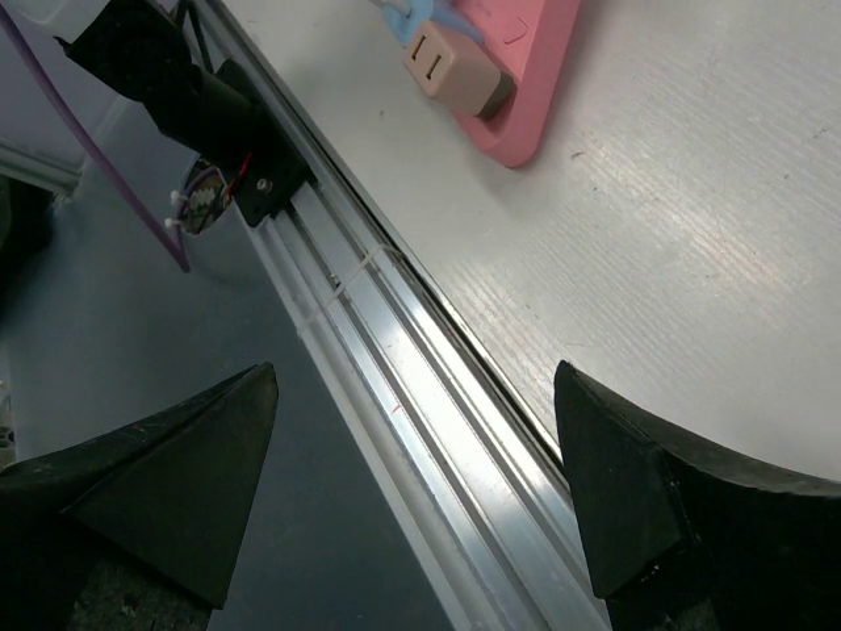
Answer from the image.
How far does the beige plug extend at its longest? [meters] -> 0.057m.
